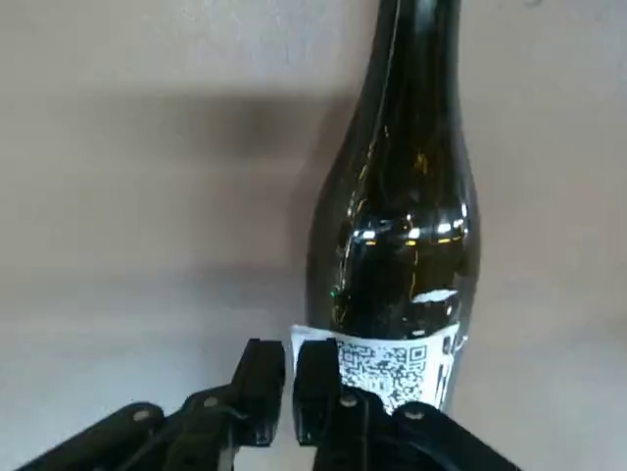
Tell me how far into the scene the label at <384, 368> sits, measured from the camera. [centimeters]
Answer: The camera is separated from the label at <384, 368> by 16.8 centimetres.
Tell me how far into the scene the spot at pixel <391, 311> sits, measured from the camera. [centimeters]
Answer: The camera is separated from the spot at pixel <391, 311> by 16.2 centimetres.
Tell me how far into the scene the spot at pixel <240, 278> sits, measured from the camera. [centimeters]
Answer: The camera is separated from the spot at pixel <240, 278> by 23.4 centimetres.
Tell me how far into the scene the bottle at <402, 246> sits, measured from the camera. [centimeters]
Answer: The camera is separated from the bottle at <402, 246> by 16.0 centimetres.
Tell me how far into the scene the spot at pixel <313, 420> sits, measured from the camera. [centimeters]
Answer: The camera is separated from the spot at pixel <313, 420> by 10.6 centimetres.
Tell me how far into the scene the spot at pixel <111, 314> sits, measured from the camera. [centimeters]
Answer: The camera is separated from the spot at pixel <111, 314> by 23.4 centimetres.
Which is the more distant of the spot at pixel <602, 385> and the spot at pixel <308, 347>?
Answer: Of the spot at pixel <602, 385> and the spot at pixel <308, 347>, the more distant from the viewpoint is the spot at pixel <602, 385>.
